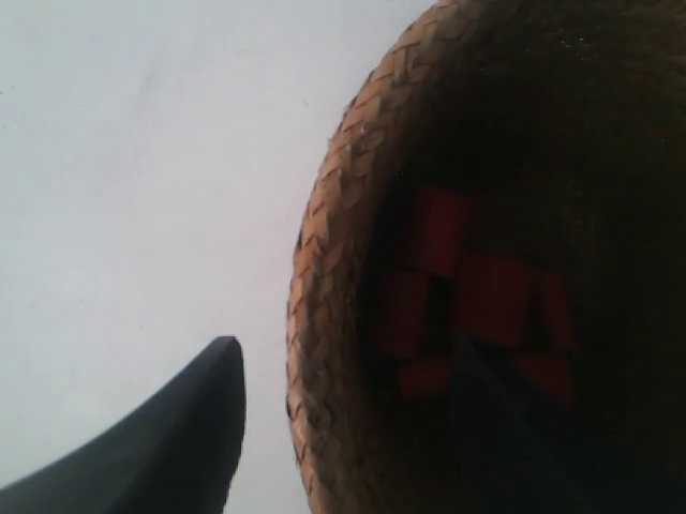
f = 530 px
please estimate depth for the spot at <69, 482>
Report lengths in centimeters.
6.5 cm.
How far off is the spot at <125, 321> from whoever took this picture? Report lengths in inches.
14.0 in.
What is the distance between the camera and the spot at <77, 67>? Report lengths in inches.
14.6 in.
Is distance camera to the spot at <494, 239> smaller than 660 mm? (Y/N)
Y.
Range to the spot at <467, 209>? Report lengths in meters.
0.351 m.
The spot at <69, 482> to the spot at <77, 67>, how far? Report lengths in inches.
14.6 in.
